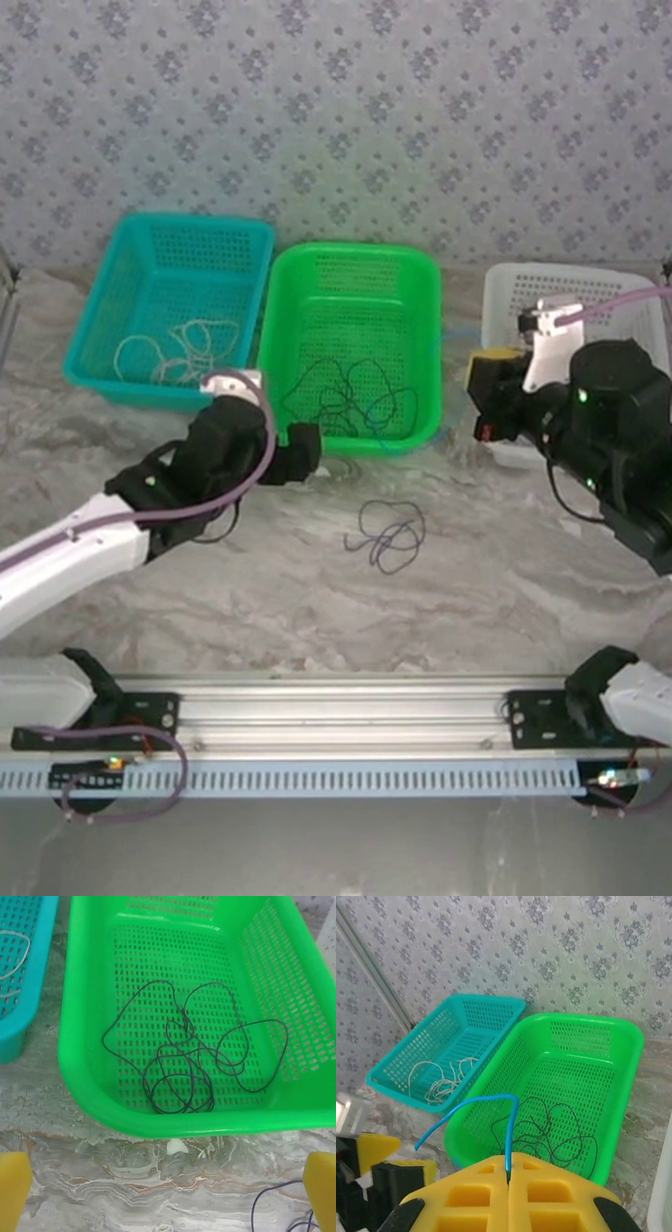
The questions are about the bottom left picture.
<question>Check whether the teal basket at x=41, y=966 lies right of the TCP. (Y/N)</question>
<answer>N</answer>
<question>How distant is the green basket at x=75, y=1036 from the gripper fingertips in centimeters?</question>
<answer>12.7 centimetres</answer>
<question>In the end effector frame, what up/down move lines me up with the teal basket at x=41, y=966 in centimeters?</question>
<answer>5.0 centimetres up</answer>
